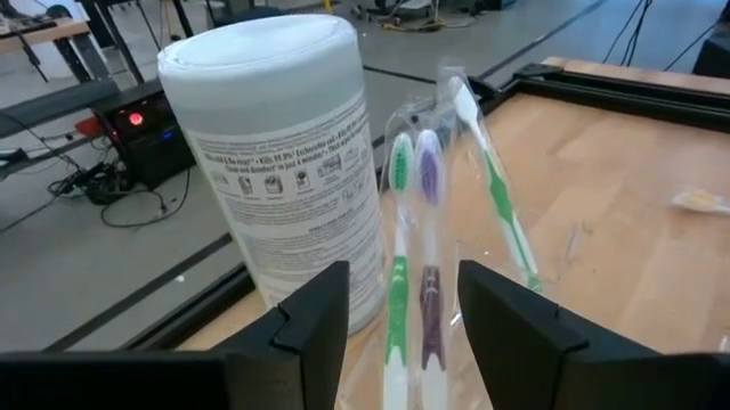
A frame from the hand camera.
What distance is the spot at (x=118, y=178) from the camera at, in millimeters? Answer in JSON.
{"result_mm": 2118}
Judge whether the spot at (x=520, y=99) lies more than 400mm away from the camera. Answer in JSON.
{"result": true}
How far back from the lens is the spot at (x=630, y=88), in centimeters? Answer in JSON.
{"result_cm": 52.1}
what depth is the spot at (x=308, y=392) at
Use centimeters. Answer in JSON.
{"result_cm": 6.4}
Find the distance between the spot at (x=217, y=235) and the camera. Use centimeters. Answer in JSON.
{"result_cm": 169.1}
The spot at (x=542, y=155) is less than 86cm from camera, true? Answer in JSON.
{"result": true}
